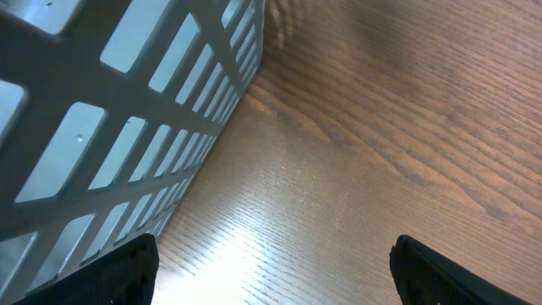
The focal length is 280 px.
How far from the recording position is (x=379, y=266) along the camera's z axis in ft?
0.871

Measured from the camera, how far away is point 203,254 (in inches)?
10.87

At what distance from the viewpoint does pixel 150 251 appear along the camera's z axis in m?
0.097

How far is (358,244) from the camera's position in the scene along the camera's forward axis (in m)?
0.267

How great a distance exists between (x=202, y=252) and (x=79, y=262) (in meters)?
0.169

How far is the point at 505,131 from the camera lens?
0.263m

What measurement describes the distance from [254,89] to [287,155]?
0.075m

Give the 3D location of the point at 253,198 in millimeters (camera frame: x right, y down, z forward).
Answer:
(-17, 46, 275)

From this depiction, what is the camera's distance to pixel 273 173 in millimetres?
275

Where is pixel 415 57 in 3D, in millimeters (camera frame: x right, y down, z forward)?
(142, -93, 270)

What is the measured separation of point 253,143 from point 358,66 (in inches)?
5.07

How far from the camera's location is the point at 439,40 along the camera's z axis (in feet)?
0.884

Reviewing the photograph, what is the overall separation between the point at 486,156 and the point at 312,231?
7.16 inches

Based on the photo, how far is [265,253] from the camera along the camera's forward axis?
272mm

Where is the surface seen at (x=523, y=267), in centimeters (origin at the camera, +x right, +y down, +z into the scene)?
(23.6, 10.8, 25.7)

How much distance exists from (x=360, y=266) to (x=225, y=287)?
0.134 m

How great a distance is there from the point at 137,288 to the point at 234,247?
0.643ft

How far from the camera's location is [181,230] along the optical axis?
0.278m
